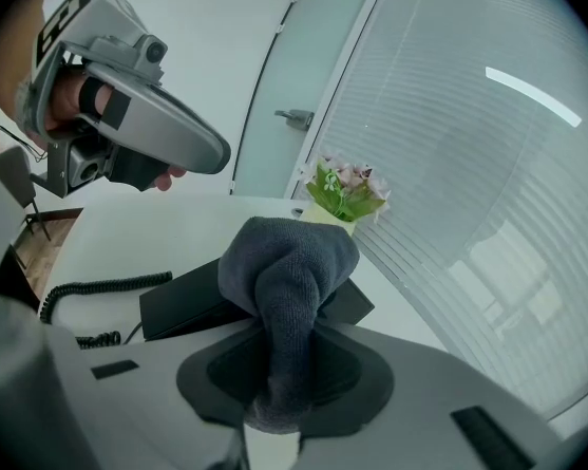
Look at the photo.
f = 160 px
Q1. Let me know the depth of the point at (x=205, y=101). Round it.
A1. 85 centimetres.

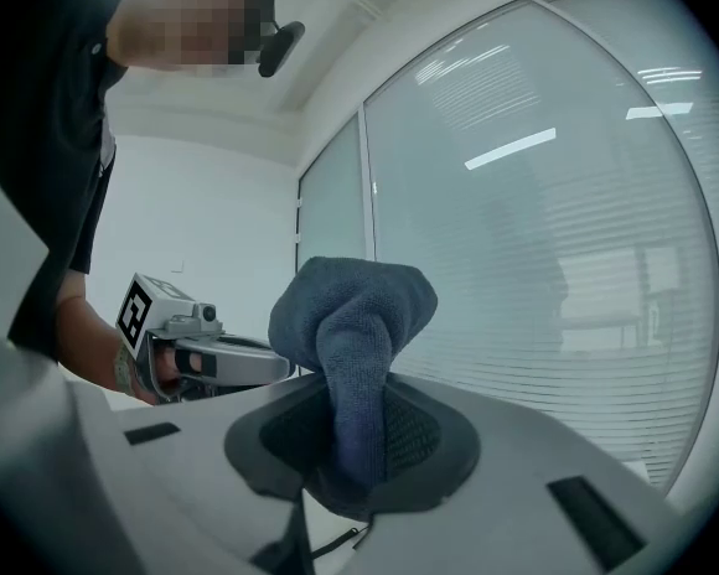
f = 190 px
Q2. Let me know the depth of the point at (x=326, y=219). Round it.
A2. 109 centimetres.

